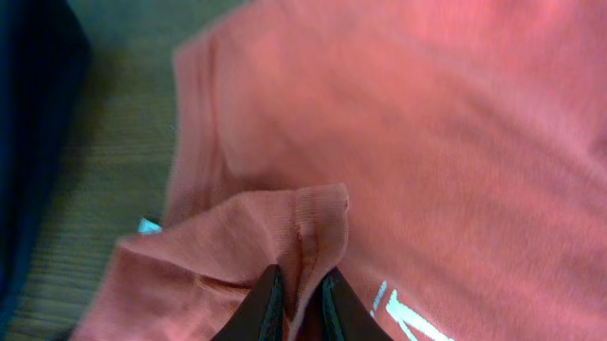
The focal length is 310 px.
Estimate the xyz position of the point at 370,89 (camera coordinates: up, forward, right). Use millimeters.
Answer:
(30, 114, 25)

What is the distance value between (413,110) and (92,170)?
0.155 meters

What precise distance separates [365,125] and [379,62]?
0.91 inches

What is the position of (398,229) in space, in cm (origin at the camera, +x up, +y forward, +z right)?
(-2.1, 10.9, 3.4)

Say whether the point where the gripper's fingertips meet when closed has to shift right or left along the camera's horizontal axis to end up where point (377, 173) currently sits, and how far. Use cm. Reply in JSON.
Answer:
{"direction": "right", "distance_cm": 2.8}

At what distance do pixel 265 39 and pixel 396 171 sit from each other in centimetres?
7.6

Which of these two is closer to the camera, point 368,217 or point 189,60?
point 368,217

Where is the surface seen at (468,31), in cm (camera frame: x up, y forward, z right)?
(5.0, 11.1, 6.0)

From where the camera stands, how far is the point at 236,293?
0.113 metres

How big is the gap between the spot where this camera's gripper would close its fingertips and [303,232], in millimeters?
20

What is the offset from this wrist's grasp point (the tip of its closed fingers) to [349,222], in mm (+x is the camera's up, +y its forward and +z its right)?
(15, 17, 18)

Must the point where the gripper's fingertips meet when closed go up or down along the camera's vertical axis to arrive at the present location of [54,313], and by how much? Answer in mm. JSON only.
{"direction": "down", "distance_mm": 37}

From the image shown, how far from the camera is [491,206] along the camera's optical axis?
103mm

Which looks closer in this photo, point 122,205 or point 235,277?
point 235,277

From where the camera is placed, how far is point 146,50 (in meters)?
0.156

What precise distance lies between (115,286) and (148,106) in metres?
0.083

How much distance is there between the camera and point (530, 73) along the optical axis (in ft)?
0.350

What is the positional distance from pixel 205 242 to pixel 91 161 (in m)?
0.087

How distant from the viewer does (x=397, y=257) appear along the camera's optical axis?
0.107 meters

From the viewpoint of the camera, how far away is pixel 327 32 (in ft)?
0.389

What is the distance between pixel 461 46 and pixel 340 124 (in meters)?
0.051

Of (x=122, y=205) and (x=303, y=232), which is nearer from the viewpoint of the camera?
(x=303, y=232)

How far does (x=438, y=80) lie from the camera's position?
0.106 m

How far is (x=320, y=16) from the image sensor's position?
0.120 metres

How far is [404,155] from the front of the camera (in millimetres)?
111
